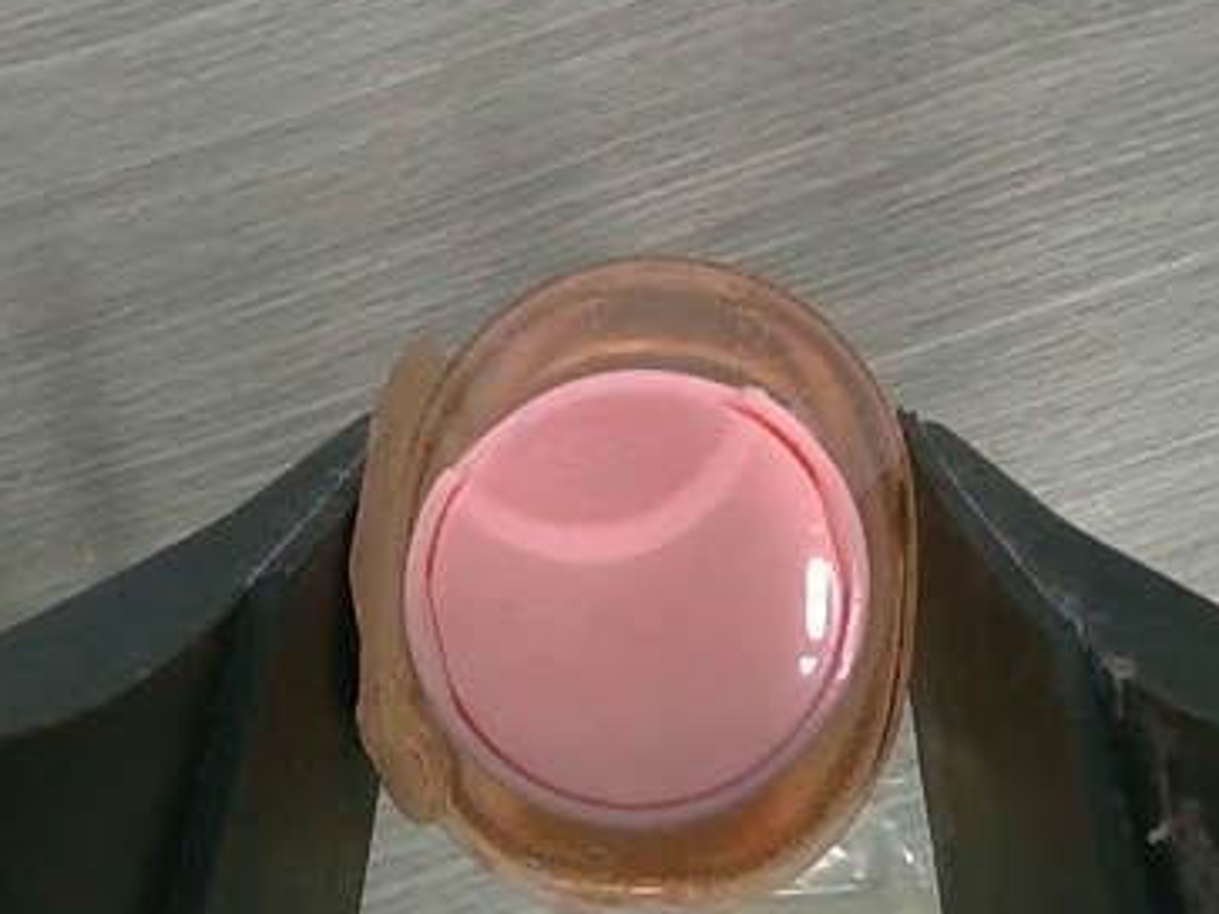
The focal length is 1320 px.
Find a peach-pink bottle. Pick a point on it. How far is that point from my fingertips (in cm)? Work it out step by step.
Where the fingertips would meet: at (651, 449), depth ≈ 14.9 cm
Peach-pink bottle: at (633, 552), depth ≈ 10.4 cm
Ahead = object depth − fingertip depth = 10.4 − 14.9 = -4.5 cm
Right of the fingertips ≈ -0.1 cm
Down from the fingertips ≈ 0.3 cm
Total distance = √(ahead² + right² + down²) = √((-4.5)² + (-0.1)² + 0.3²) = 4.5 cm
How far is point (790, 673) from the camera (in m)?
0.103
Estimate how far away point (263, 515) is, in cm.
11.2
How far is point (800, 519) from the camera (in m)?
0.106
